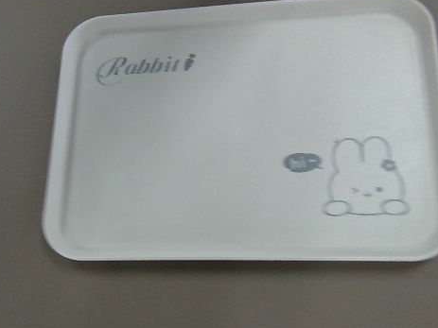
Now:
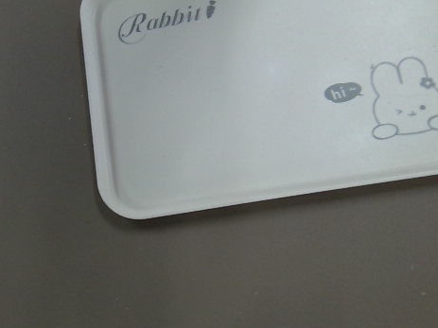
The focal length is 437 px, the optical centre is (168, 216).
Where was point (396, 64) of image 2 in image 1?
[361, 142]
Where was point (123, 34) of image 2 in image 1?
[101, 75]
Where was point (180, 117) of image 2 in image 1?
[138, 163]
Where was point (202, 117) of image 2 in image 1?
[160, 167]
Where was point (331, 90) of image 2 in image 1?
[291, 158]
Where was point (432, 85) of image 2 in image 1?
[393, 168]
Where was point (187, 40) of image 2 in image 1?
[160, 89]
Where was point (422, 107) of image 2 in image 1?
[379, 189]
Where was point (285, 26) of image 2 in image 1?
[256, 89]
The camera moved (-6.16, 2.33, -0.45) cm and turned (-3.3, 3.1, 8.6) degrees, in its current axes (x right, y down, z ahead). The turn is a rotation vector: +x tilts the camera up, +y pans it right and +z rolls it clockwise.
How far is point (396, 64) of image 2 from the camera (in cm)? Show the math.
Same point in image 1: (361, 142)
Lens distortion: small
With the camera's turn undone = (361, 142) rotated by (3.3, -3.1, -8.6) degrees = (321, 92)
Shift in x = 321 − 396 = -75 px
Pixels from centre = 321 − 168 = 153 px
Depth = (focal length × move right − pixels from centre × move ahead) / shift = (437 × (-6.16) − 153 × (-0.45)) / (-75) = (-2691.92 − (-68.85)) / (-75) = -2623.07 / (-75) = 35.0 cm
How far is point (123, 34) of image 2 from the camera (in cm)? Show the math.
Same point in image 1: (101, 75)
Lens distortion: small
With the camera's turn undone = (101, 75) rotated by (3.3, -3.1, -8.6) degrees = (52, 59)
Shift in x = 52 − 123 = -71 px
Pixels from centre = 52 − 168 = -116 px
Depth = (focal length × move right − pixels from centre × move ahead) / shift = (437 × (-6.16) − (-116) × (-0.45)) / (-71) = (-2691.92 − 52.2) / (-71) = -2744.12 / (-71) = 38.6 cm
